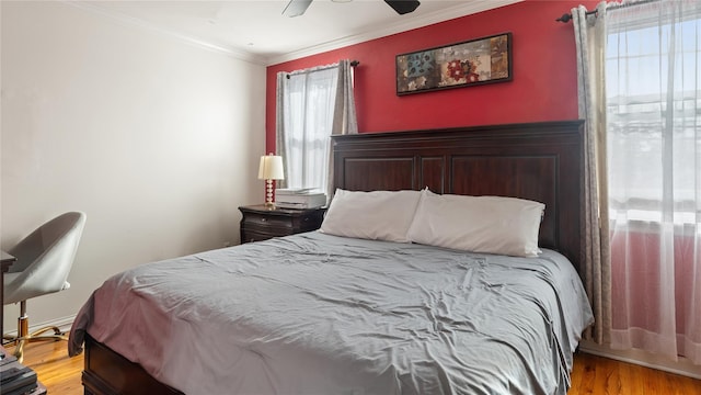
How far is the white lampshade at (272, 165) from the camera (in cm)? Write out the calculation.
Edges: (271, 153), (271, 180)
Actual size ≈ 25.7 cm
Size in pixels = 180 − 153 = 27 px
Focal length ≈ 400 px
Depth = focal length × actual size ÷ size in pixels = 400 × 25.7 ÷ 27 = 380.7 cm
